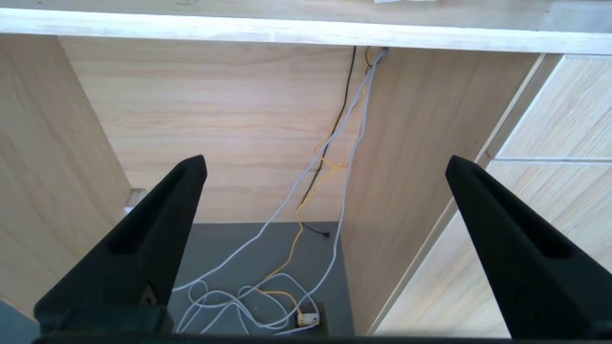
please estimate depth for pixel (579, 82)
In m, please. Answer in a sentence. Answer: In camera coordinates, pixel (579, 82) has a depth of 0.329 m.
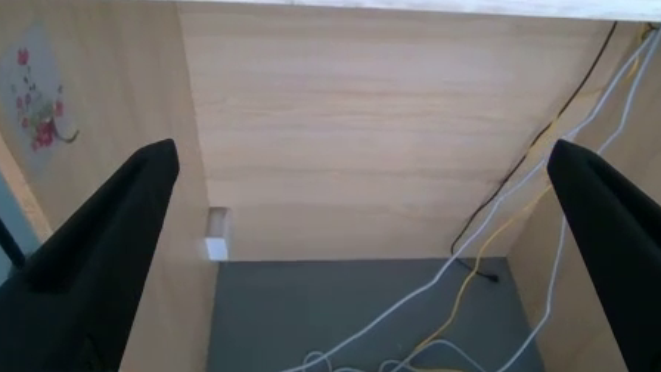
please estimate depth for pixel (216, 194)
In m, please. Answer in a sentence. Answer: In camera coordinates, pixel (216, 194) has a depth of 0.967 m.
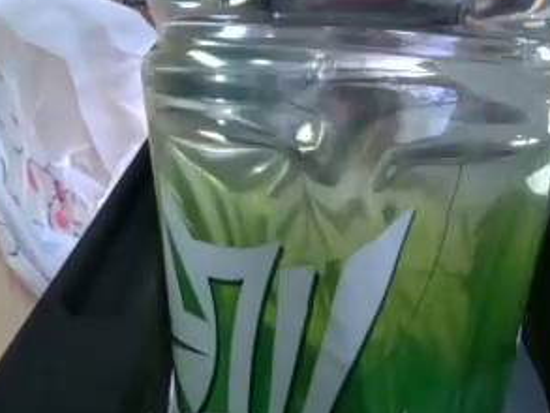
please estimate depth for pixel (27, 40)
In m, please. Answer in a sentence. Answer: In camera coordinates, pixel (27, 40) has a depth of 0.544 m.
